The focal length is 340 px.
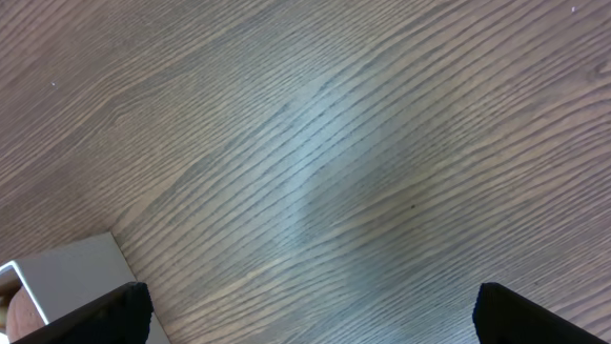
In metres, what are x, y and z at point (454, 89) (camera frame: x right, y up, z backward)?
(0.134, 0.073, -0.304)

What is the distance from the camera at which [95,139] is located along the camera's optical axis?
1.138 feet

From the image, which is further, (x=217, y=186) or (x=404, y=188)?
(x=217, y=186)

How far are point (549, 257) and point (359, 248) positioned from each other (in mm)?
168

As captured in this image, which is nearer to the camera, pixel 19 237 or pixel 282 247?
pixel 282 247

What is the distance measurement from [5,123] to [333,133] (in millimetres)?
345

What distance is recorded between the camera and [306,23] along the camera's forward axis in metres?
0.318

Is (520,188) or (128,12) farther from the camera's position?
(128,12)

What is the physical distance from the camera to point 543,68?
0.968 feet

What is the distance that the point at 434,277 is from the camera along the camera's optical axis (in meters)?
0.311

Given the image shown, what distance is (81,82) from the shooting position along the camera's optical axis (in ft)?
1.138

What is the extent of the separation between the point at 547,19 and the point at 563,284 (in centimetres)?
23.3

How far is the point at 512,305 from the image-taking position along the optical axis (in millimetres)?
77

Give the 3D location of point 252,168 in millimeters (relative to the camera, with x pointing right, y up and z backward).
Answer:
(-50, 3, -328)

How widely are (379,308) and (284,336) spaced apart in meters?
0.096

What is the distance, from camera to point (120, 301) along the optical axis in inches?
3.21

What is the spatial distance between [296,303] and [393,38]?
26.4 cm

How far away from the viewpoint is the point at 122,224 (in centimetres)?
34.6

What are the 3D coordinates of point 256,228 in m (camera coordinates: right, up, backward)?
(-0.048, -0.055, -0.329)

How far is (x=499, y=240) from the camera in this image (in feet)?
0.995

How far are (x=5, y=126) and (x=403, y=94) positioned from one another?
0.408 m
